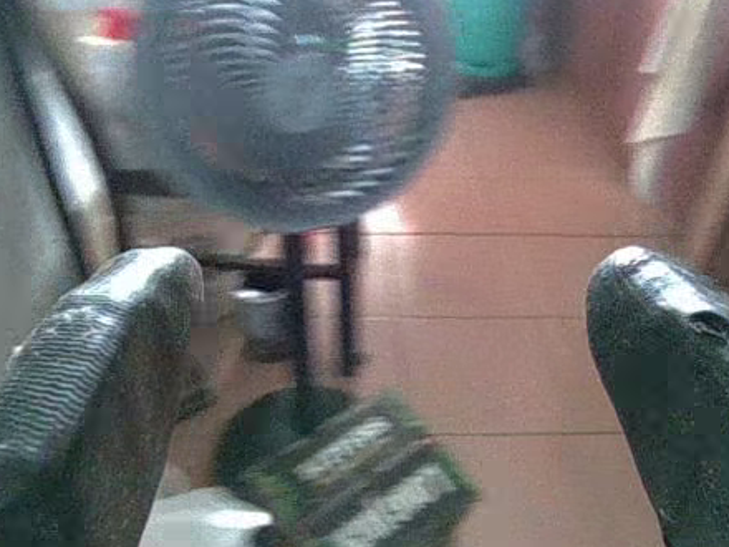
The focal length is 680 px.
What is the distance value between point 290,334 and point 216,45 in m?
0.426

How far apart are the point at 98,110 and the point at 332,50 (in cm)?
47.0

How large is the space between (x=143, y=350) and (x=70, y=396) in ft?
0.043

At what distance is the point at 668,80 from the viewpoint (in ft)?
4.230

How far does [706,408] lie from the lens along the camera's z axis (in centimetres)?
7.1

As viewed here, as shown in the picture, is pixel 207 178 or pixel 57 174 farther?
pixel 57 174

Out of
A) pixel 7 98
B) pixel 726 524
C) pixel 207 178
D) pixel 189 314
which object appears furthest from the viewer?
pixel 7 98

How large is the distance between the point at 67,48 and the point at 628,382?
85.2 centimetres

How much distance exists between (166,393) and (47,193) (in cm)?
90.8

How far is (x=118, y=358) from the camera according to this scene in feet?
0.225

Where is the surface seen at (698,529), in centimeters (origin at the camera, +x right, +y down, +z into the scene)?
(3.6, 2.7, 7.3)

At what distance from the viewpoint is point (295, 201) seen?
531 mm

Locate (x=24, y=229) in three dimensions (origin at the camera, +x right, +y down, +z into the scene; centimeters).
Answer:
(-43.5, -5.6, 84.9)

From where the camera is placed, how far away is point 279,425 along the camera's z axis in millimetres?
992

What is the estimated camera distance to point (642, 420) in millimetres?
85

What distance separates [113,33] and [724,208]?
1.084m

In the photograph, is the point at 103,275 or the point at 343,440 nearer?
the point at 103,275

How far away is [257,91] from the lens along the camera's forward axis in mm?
488

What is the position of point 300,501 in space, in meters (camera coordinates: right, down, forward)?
(-0.077, 0.273, 0.819)

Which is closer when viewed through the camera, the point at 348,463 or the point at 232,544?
the point at 232,544

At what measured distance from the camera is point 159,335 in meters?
0.079

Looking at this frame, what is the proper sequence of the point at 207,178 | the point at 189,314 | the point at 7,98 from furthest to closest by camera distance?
1. the point at 7,98
2. the point at 207,178
3. the point at 189,314

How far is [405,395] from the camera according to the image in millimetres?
1078
